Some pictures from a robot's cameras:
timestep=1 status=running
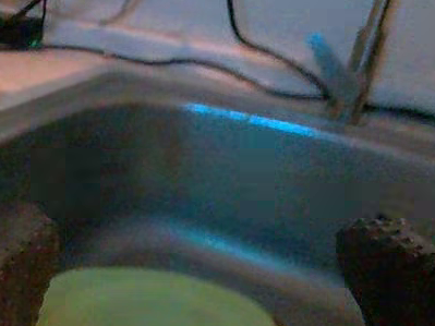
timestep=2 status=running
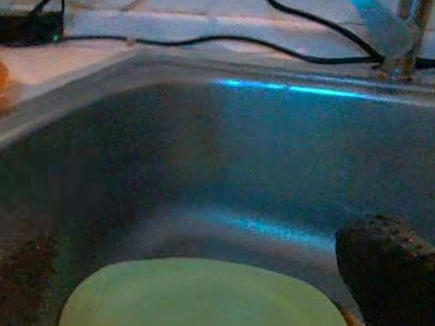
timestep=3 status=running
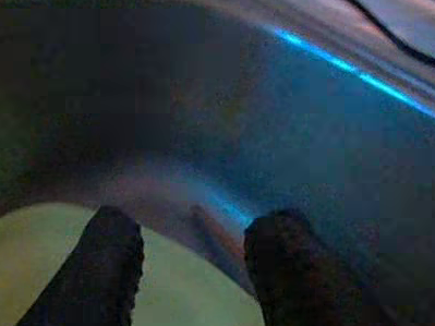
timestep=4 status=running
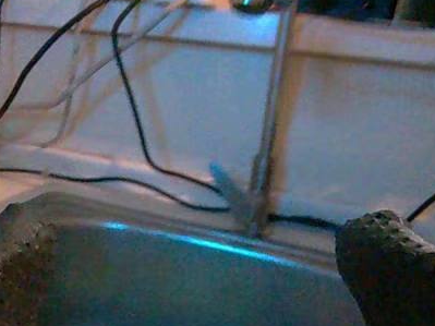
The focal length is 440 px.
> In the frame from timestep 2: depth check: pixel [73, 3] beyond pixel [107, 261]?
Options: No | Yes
Yes
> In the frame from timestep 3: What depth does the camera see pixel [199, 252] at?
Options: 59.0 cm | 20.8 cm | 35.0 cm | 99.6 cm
35.0 cm
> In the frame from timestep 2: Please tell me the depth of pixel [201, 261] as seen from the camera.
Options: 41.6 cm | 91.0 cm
41.6 cm
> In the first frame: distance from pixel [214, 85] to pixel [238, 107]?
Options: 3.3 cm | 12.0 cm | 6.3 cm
6.3 cm
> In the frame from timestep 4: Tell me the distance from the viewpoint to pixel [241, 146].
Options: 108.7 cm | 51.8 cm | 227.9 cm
51.8 cm
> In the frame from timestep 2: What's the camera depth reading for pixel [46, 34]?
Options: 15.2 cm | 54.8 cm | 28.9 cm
54.8 cm
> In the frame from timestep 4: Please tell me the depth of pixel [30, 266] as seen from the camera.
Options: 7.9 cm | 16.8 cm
7.9 cm
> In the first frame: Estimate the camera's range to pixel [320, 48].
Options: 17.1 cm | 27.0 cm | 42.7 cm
42.7 cm
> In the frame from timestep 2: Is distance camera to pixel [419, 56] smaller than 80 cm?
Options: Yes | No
Yes
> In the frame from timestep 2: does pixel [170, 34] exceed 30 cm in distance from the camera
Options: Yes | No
Yes
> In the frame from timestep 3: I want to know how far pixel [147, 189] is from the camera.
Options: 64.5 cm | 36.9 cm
36.9 cm
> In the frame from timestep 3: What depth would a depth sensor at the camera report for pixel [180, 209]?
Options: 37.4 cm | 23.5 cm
37.4 cm
